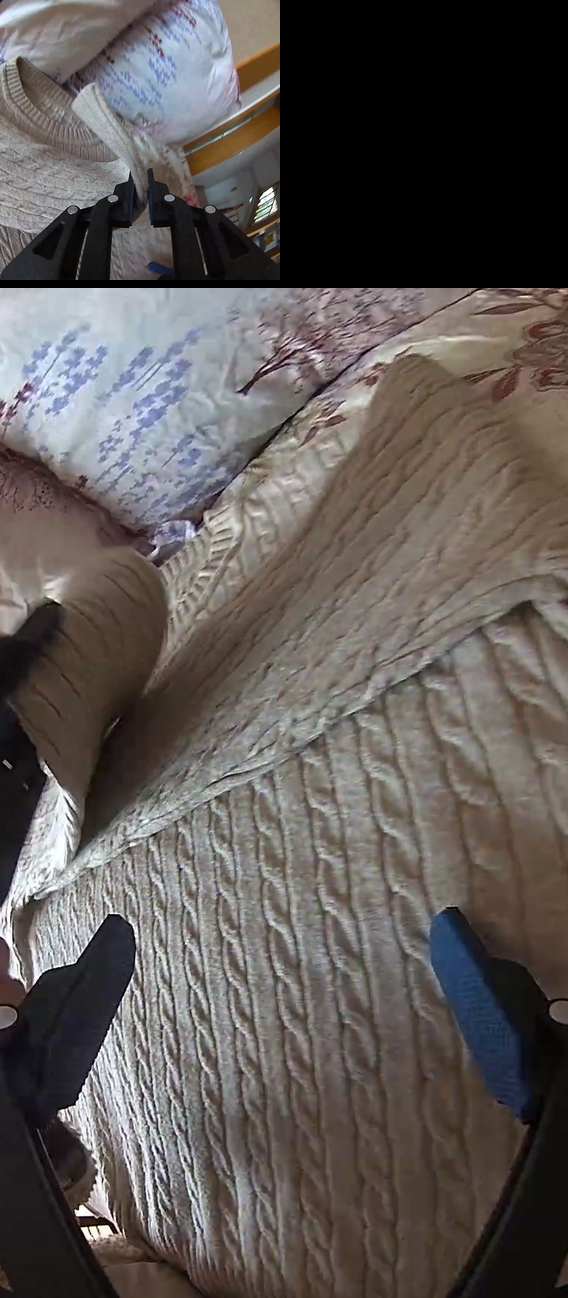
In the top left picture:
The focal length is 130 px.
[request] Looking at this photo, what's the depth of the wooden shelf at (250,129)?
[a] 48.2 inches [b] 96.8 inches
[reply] a
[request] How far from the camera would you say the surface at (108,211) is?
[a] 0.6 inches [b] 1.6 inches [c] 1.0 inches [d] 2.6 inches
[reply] d
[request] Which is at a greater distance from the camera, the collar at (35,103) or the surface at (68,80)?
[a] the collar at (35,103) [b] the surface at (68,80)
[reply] b
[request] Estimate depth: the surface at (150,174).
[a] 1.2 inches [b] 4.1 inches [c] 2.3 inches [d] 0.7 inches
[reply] b
